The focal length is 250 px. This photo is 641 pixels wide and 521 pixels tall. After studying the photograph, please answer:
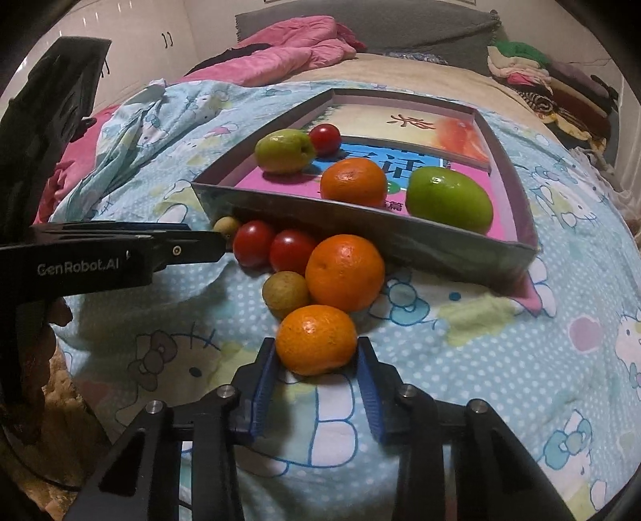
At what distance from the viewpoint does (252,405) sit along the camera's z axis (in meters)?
0.07

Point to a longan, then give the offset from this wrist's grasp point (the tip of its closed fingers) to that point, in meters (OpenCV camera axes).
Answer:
(287, 293), offset (-0.017, -0.030, -0.006)

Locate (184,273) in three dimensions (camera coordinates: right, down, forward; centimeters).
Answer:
(-8.9, -0.5, 14.7)

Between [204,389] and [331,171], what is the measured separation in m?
0.14

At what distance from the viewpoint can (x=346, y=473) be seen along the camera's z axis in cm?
7.9

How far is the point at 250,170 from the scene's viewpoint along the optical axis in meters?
0.20

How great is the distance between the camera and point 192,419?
65 mm

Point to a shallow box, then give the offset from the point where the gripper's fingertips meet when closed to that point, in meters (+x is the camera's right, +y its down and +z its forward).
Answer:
[320,209], offset (0.000, -0.073, -0.008)

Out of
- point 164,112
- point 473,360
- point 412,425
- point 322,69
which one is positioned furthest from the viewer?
point 322,69

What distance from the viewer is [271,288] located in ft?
0.42

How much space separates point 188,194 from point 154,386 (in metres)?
0.16

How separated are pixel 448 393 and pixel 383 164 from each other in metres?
0.18

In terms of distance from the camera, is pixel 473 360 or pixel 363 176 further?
pixel 363 176

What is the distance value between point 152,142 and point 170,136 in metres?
0.03

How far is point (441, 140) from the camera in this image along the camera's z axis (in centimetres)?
19.7

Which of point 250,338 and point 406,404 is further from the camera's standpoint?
point 250,338

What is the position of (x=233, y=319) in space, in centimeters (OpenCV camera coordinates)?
(-4.6, 2.1, 12.7)

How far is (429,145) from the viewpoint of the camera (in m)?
0.19

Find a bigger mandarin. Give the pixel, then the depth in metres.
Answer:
(345, 273), 0.112 metres

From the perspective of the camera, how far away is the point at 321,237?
140 millimetres
